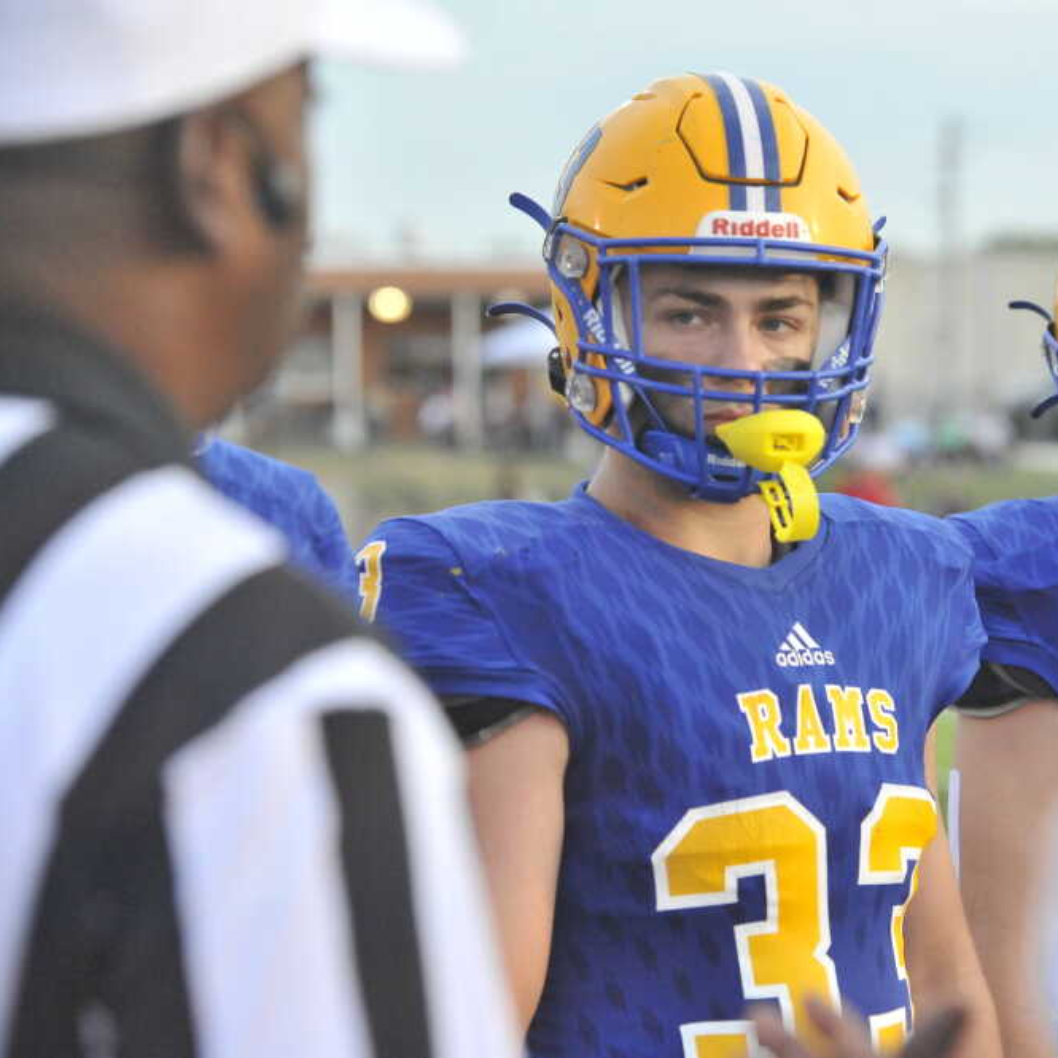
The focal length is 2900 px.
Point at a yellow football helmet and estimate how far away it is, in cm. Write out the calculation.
Position in the image: (719, 220)
Edges: (697, 493), (713, 73)
Size in the image = sqrt((713 - 697)^2 + (493 - 73)^2) = 420 px
Physical size: about 30.4 cm
Distance = focal length * physical size / size in the image = 2900 * 30.4 / 420 = 209.9 cm
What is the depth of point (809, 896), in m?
1.935
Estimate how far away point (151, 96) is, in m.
1.354
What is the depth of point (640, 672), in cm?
194.5
